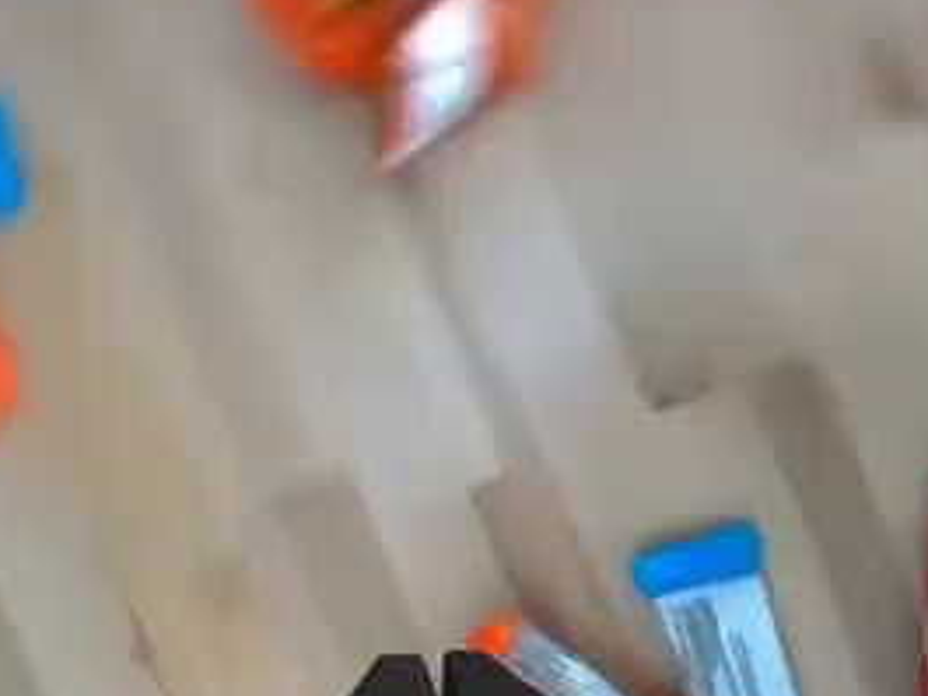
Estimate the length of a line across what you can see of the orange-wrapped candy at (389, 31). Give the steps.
Real size ~ 7.1 cm
Edges: (271, 31), (541, 31)
Size in pixels = 541 - 271 = 270 px
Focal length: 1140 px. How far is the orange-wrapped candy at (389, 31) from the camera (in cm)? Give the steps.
Depth = focal length * real size / size in pixels = 1140 * 7.1 / 270 = 30.0 cm
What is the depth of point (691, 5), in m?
0.286
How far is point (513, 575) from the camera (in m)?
0.331
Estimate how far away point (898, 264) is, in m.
0.284
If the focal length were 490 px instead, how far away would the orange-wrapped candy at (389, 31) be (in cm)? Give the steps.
Depth = focal length * real size / size in pixels = 490 * 7.1 / 270 = 12.9 cm
